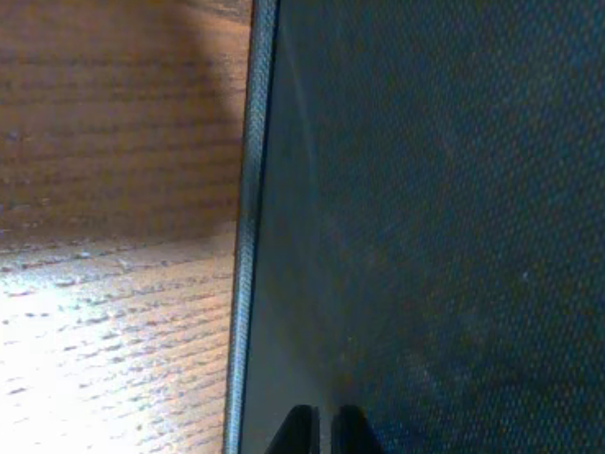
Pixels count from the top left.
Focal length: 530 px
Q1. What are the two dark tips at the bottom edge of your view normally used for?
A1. They look like your gripper's fingertips, which are used for grasping and holding objects.

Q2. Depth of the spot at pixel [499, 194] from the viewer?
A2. about 6.7 centimeters

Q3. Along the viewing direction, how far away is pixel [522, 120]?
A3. about 6.4 centimeters

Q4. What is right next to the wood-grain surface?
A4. A dark, textured panel-like object

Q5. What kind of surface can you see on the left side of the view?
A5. It is a brown wood-grain surface with bright light shining on its lower part.

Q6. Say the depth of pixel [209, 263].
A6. about 11.3 centimeters

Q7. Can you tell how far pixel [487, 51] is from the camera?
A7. about 6.6 centimeters

